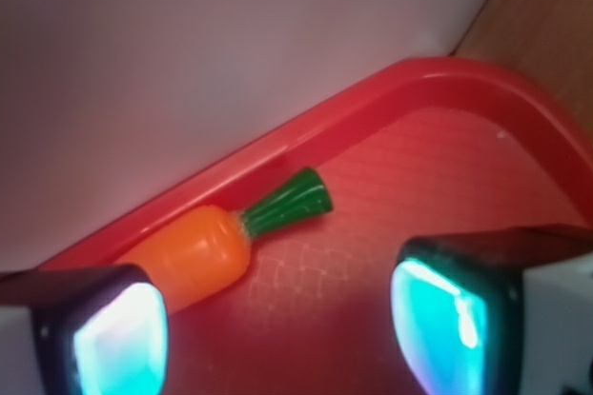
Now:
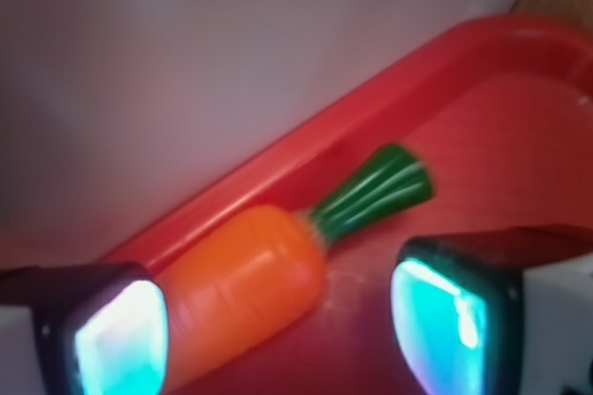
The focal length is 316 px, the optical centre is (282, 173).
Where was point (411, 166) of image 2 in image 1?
[317, 187]
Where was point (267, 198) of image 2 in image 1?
[214, 200]
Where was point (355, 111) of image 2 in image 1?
[293, 134]
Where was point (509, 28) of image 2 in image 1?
[443, 67]
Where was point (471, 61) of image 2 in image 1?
[402, 95]
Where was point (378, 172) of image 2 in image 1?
[293, 189]
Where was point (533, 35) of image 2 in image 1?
[464, 75]
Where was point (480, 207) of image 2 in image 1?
[385, 218]
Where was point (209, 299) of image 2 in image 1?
[162, 269]
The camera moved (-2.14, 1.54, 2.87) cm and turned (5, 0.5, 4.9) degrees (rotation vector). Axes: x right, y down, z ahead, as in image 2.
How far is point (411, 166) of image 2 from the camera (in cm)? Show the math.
Same point in image 1: (317, 187)
Lens distortion: small
With the camera's turn undone = (317, 187) rotated by (-5, -0.5, -4.9) degrees = (317, 212)
Disparity in x = 317 - 411 = -94 px
Pixels from centre = 317 - 282 = 35 px
Depth = (focal length * move right - pixels from centre * move ahead) / disparity = (316 * (-2.14) - 35 * 2.87) / (-94) = (-676.24 - 100.45) / (-94) = -776.69 / (-94) = 8.3 cm
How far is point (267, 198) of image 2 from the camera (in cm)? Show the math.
Same point in image 1: (214, 200)
Lens distortion: small
With the camera's turn undone = (214, 200) rotated by (-5, -0.5, -4.9) degrees = (214, 234)
Disparity in x = 214 - 267 = -53 px
Pixels from centre = 214 - 282 = -68 px
Depth = (focal length * move right - pixels from centre * move ahead) / disparity = (316 * (-2.14) - (-68) * 2.87) / (-53) = (-676.24 - (-195.16)) / (-53) = -481.08 / (-53) = 9.1 cm
